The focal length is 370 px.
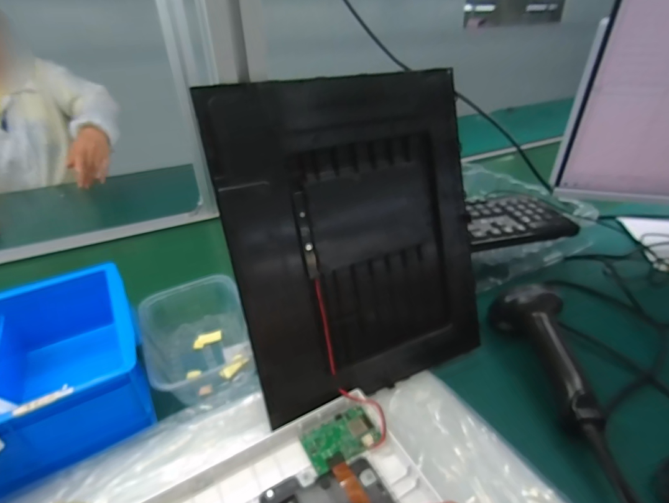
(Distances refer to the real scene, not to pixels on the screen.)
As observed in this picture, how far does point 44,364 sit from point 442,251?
0.462m

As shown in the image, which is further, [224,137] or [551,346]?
[551,346]

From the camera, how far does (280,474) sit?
30.6 centimetres

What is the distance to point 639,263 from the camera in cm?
53.9

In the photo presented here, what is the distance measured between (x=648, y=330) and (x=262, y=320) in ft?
1.443

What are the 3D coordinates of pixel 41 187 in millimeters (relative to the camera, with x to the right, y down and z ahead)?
(-795, -175, 1015)

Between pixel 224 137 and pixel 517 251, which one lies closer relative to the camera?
pixel 224 137

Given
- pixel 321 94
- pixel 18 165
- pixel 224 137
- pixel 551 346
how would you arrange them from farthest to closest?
pixel 18 165
pixel 551 346
pixel 321 94
pixel 224 137

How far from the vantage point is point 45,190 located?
1019 millimetres

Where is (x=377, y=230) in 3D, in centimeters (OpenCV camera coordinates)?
(4.0, -2.0, 35.0)

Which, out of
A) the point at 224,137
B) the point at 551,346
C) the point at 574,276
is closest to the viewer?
the point at 224,137

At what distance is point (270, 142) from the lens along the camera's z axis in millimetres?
291

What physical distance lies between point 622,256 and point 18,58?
1.408 metres

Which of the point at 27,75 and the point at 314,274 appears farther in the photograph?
the point at 27,75

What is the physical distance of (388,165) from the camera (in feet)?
1.139

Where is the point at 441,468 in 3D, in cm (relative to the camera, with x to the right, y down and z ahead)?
(8.9, 17.9, 30.9)

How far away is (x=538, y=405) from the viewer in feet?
1.145

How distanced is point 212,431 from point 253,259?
0.548ft

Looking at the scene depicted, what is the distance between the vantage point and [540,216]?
52.5 cm

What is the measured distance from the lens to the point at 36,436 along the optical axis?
305mm

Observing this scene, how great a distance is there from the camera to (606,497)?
0.951 feet

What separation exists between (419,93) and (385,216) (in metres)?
0.117
